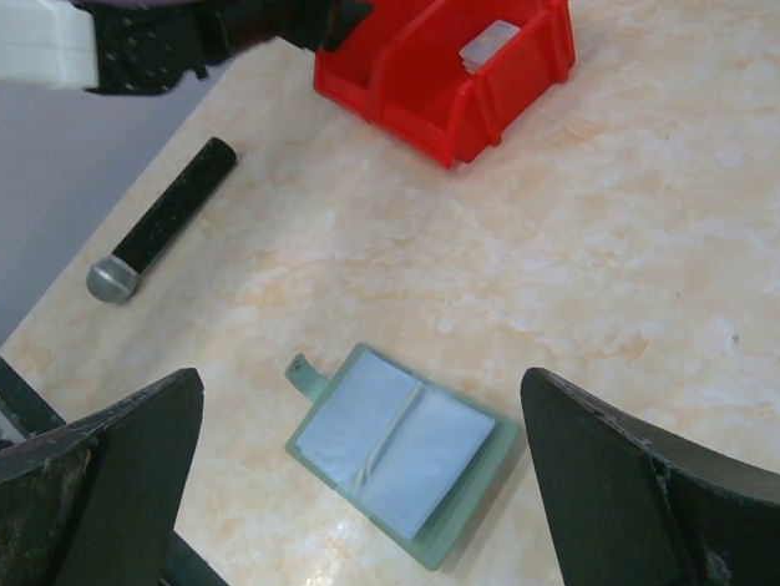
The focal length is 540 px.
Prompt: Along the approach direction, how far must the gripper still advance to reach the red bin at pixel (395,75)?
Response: Approx. 42.4cm.

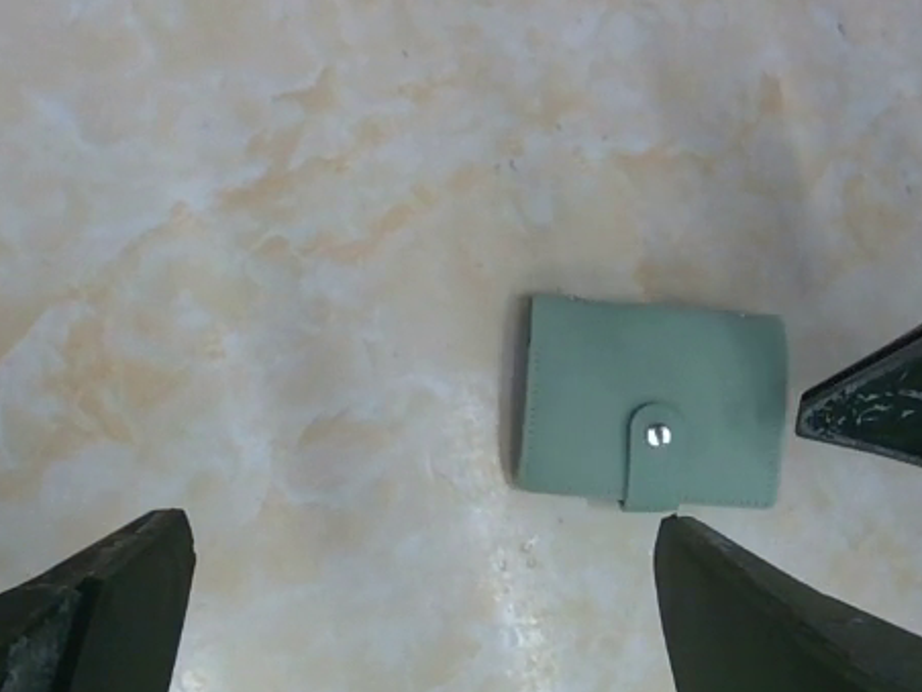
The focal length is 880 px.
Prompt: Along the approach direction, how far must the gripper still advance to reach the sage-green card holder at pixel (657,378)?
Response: Approx. 16.1cm.

